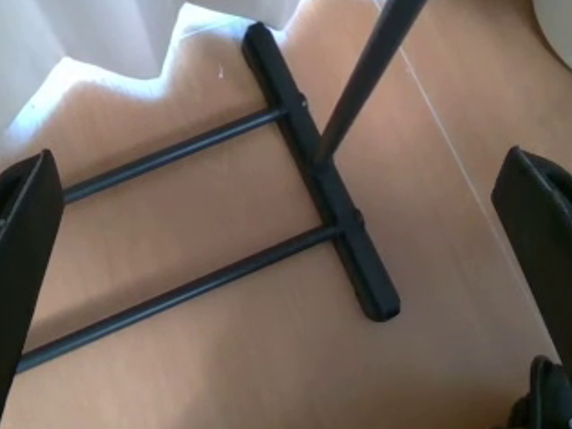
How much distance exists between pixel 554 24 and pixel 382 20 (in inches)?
19.96

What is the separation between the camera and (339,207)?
0.724m

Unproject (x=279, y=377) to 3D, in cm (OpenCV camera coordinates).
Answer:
(-1.0, 19.0, 70.4)

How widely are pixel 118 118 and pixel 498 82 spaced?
0.513 metres

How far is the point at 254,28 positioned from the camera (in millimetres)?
765

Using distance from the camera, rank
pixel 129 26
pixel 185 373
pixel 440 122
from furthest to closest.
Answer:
pixel 440 122
pixel 185 373
pixel 129 26

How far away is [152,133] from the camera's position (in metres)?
0.755

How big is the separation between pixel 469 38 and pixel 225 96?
0.350m

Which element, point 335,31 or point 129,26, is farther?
point 335,31

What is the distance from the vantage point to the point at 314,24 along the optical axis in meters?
0.815

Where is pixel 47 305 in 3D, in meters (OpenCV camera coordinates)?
(-0.284, 0.107, 0.690)

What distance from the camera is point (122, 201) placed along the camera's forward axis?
0.730 meters

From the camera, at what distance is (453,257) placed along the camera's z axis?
2.489 feet

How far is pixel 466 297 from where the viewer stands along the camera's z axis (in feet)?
2.458

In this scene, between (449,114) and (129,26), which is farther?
(449,114)

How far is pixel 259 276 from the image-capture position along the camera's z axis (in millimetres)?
728

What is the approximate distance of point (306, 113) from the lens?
749 mm

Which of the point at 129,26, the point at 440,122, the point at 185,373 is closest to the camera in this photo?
the point at 129,26

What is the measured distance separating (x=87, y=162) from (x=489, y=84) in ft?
1.787

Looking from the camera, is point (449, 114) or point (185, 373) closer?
point (185, 373)

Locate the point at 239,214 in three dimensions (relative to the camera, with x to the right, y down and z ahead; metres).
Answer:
(-0.060, -0.001, 0.742)

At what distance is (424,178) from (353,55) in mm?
193

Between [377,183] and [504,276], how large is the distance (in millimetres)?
192
